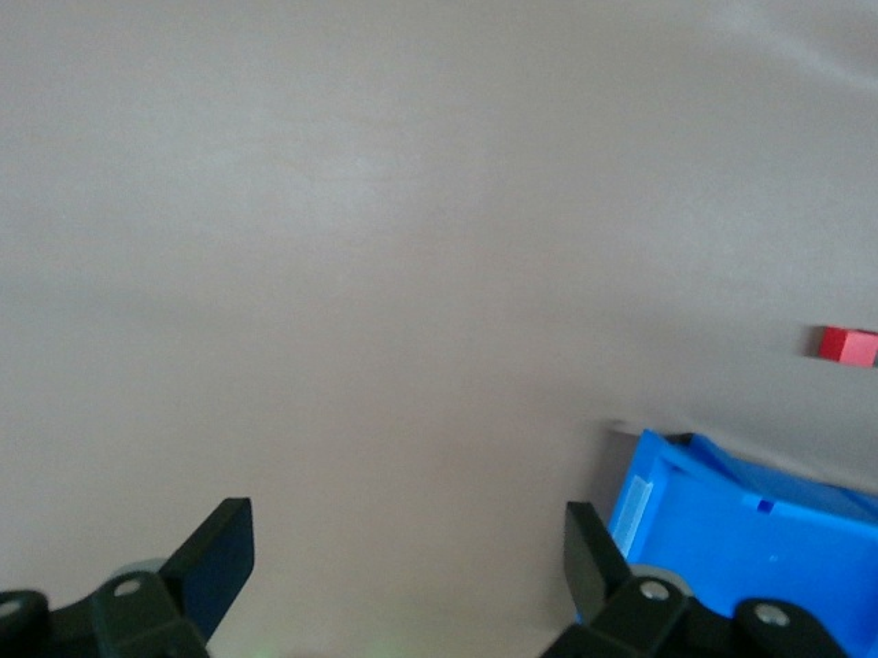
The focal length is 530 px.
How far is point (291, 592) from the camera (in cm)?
67.7
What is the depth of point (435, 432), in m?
0.62
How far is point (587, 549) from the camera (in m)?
0.12
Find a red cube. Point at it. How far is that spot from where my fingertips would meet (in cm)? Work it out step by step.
Where the fingertips would meet: pixel (409, 535), depth ≈ 16.4 cm
Red cube: pixel (844, 344), depth ≈ 53.9 cm
Forward = object depth − fingertip depth = 53.9 − 16.4 = 37.5 cm
Right of the fingertips ≈ 42.1 cm
Down from the fingertips ≈ -5.2 cm
Distance = √(forward² + right² + down²) = √(37.5² + 42.1² + (-5.2)²) = 56.6 cm
